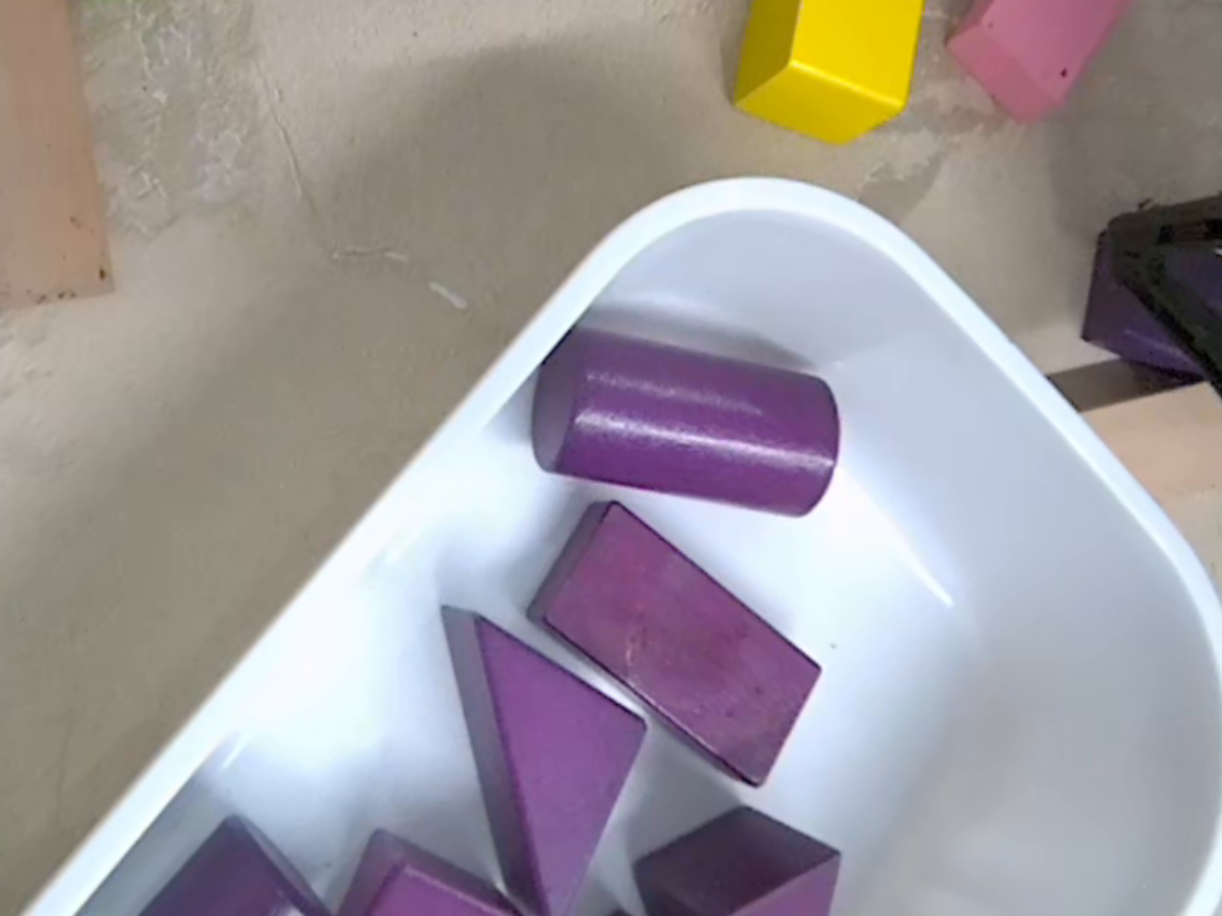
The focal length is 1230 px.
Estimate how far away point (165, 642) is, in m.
0.247
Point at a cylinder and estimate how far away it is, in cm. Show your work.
Location: (653, 414)
Edge pixels: (672, 493), (698, 351)
Size in pixels = √((698 - 672)² + (493 - 351)²) = 144 px
True size ≈ 2.8 cm
Distance = focal length · true size / size in pixels = 1230 · 2.8 / 144 = 23.9 cm
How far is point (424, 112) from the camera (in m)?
0.277
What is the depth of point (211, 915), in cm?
21.6
